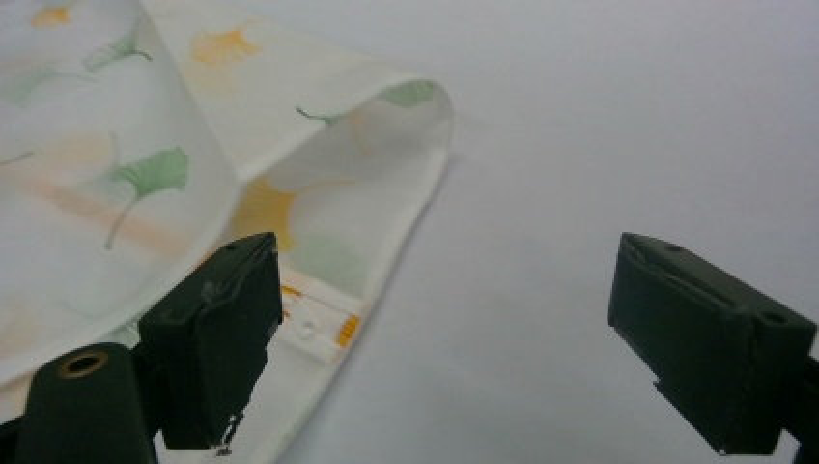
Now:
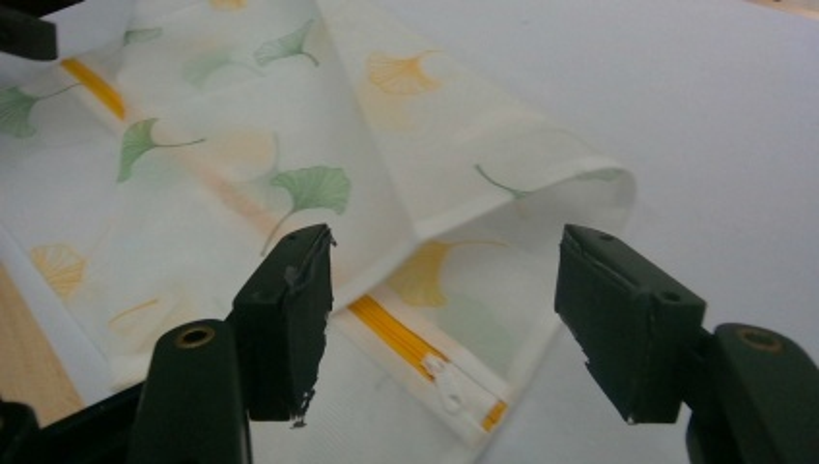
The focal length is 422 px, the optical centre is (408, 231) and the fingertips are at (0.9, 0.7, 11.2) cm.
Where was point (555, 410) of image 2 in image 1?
[408, 313]
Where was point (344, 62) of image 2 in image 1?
[169, 47]
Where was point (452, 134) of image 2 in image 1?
[275, 87]
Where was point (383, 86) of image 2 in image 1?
[207, 59]
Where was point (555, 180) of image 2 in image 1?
[362, 100]
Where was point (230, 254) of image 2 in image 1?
[72, 255]
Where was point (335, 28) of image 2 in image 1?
[157, 18]
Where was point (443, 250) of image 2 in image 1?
[287, 199]
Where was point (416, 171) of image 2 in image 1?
[238, 125]
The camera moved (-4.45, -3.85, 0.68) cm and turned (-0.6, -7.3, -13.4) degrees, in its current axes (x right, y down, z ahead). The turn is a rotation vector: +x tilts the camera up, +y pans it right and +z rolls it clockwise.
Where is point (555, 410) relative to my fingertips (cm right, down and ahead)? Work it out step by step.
In image 1: (408, 313)
Lens distortion: small
With the camera's turn undone = (408, 313) rotated by (0.6, 7.3, 13.4) degrees = (443, 313)
Shift in x = 443 − 555 = -112 px
Pixels from centre = 443 − 408 = 35 px
Depth = (focal length × move right − pixels from centre × move ahead) / shift = (422 × (-4.45) − 35 × 0.68) / (-112) = (-1877.9 − 23.8) / (-112) = -1901.7 / (-112) = 17.0 cm
Right of the camera = (x − centre x) × depth / focal length = (555 − 408) × 17.0 / 422 = 5.9 cm
Down from the camera = (y − centre y) × depth / focal length = (410 − 231) × 17.0 / 422 = 7.2 cm
Offset = (right, down, depth) − fingertips = (5.9, 7.2, 17.0) − (0.9, 0.7, 11.2) = (5.0, 6.5, 5.8) cm
If I closed now, would that point be between the fingertips? no
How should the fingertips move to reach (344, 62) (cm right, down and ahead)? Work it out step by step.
In image 1: (169, 47)
Lens distortion: small
With the camera's turn undone = (169, 47) rotated by (0.6, 7.3, 13.4) degrees = (280, 10)
Shift in x = 280 − 344 = -64 px
Pixels from centre = 280 − 408 = -128 px
Depth = (focal length × move right − pixels from centre × move ahead) / shift = (422 × (-4.45) − (-128) × 0.68) / (-64) = (-1877.9 − (-87.04)) / (-64) = -1790.86 / (-64) = 28.0 cm
Right of the camera = (x − centre x) × depth / focal length = (344 − 408) × 28.0 / 422 = -4.2 cm
Down from the camera = (y − centre y) × depth / focal length = (62 − 231) × 28.0 / 422 = -11.2 cm
Offset = (right, down, depth) − fingertips = (-4.2, -11.2, 28.0) − (0.9, 0.7, 11.2) = (-5.1, -11.9, 16.8) cm
If I closed now, would that point be between the fingertips? no
